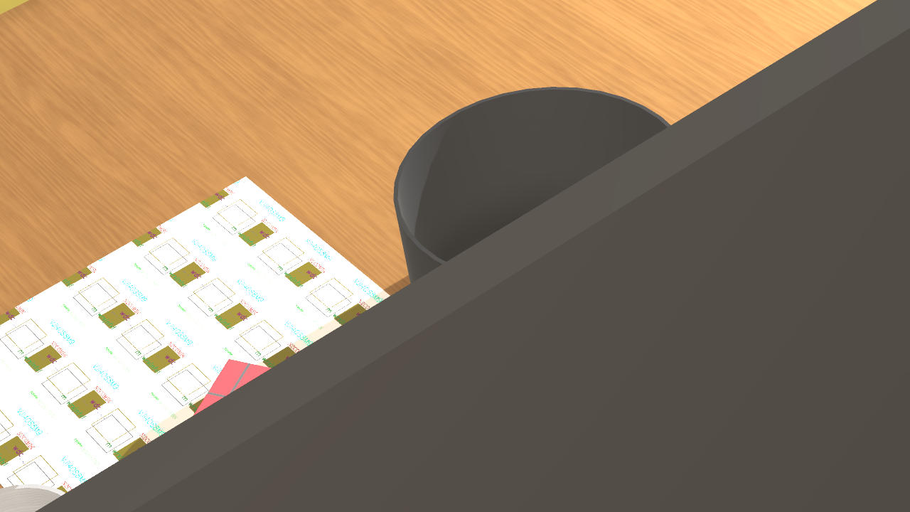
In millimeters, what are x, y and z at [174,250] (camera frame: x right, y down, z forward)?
(-209, -4, 1481)

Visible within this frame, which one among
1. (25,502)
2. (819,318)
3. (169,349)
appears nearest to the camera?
(819,318)

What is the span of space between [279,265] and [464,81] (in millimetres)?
244

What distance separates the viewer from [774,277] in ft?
2.421

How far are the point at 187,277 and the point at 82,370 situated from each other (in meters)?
0.110

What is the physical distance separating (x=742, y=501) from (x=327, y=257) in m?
0.690

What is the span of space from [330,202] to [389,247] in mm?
73

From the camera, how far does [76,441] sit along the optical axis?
4.420 ft

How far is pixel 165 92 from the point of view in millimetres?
1627

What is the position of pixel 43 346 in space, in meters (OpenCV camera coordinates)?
(-0.293, 0.065, 1.420)

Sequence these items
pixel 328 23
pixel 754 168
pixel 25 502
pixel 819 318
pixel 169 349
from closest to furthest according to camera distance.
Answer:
pixel 754 168 → pixel 819 318 → pixel 25 502 → pixel 169 349 → pixel 328 23

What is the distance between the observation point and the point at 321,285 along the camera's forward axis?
4.711 ft

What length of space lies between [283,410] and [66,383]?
2.674 feet

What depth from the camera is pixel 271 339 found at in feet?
4.594

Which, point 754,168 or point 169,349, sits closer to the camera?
point 754,168

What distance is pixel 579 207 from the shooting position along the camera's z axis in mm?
660

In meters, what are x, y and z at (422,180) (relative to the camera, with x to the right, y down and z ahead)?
(-0.022, -0.052, 1.378)

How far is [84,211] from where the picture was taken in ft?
5.008

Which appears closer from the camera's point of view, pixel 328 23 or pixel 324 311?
pixel 324 311

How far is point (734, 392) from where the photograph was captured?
76.1 centimetres

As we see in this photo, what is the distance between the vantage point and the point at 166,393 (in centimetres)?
137.2

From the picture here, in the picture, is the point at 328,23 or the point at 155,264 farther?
the point at 328,23

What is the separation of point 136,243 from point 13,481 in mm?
237
